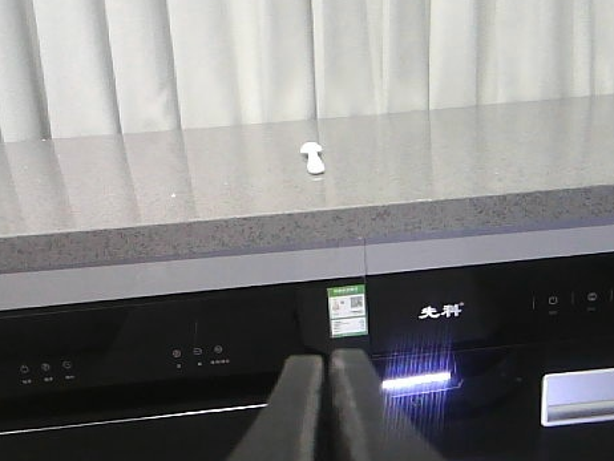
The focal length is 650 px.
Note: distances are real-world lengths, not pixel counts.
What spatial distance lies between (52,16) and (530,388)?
3.465 feet

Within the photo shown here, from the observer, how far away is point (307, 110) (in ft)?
4.397

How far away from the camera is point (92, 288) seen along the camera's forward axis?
75.4 centimetres

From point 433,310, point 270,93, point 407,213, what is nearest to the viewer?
point 407,213

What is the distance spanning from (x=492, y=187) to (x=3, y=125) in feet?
3.320

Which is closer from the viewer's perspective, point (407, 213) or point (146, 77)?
point (407, 213)

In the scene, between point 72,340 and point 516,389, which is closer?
point 72,340

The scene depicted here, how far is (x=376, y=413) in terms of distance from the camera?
0.311 ft

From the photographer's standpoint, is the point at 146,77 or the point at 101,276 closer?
the point at 101,276

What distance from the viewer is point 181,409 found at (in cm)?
79.6

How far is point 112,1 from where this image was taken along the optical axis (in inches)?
49.36

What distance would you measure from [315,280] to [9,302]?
34.1 cm

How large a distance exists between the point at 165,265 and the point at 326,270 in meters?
0.181

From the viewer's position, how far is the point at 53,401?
0.798 metres

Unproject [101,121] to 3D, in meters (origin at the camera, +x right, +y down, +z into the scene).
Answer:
(-0.406, -0.215, 1.329)

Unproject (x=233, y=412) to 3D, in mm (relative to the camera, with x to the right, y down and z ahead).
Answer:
(-87, 215, 788)

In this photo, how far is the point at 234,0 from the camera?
50.32 inches

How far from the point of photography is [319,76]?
130.8cm

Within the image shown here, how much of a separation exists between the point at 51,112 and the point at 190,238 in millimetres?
734

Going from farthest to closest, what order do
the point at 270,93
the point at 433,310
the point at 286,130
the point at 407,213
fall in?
the point at 270,93 → the point at 286,130 → the point at 433,310 → the point at 407,213

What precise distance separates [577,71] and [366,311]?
836mm

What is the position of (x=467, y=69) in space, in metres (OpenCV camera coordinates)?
(0.316, -0.317, 1.310)

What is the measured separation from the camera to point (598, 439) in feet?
2.809
